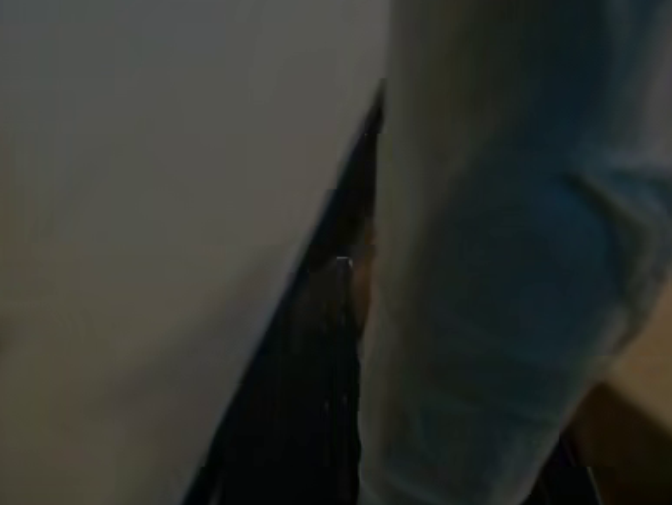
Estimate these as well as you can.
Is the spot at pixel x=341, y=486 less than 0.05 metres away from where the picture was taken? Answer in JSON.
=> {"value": false}
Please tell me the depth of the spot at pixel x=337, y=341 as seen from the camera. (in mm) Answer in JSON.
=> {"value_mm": 81}
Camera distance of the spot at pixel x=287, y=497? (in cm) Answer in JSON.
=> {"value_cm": 6.8}
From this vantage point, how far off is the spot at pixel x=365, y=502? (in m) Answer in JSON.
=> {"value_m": 0.066}
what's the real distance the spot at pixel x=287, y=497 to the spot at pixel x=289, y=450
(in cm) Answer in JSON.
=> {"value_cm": 0.5}
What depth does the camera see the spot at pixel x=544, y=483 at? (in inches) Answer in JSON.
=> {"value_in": 2.6}
